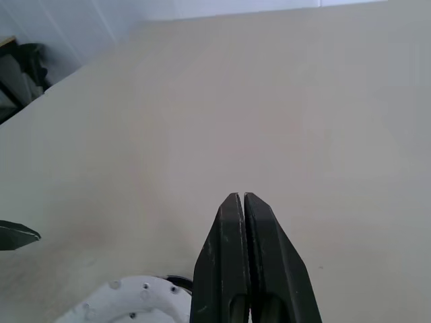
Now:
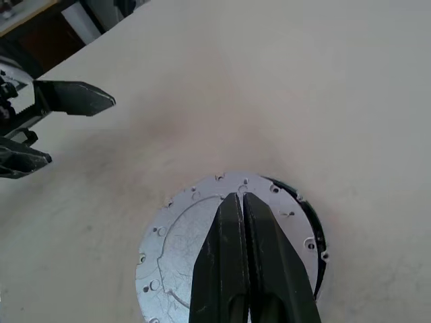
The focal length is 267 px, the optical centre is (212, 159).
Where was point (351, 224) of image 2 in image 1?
hidden
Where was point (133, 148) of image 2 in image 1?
[65, 257]
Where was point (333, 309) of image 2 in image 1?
out of view
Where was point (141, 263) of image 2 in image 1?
out of view
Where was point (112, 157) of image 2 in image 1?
[43, 270]
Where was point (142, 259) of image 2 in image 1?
out of view
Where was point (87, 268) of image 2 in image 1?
out of view
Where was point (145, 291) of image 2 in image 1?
out of view
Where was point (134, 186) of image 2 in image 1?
[71, 302]
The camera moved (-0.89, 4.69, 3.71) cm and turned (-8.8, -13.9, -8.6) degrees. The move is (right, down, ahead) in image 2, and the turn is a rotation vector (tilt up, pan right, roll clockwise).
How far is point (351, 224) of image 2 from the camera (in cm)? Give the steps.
Match in image 1: hidden, so can't triangulate
Depth by eye: about 14.0 cm
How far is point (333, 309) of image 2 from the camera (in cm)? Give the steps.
Match in image 1: out of view, so can't triangulate
Depth by eye: about 12.1 cm
